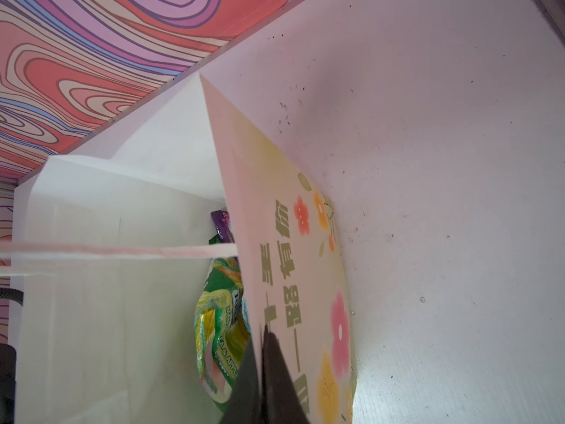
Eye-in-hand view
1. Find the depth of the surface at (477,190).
29.0 cm
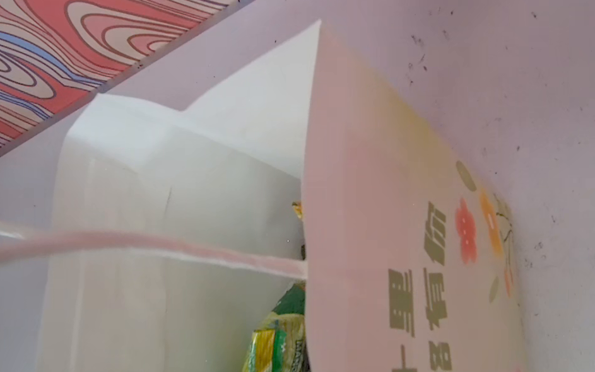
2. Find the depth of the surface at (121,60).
67.4 cm
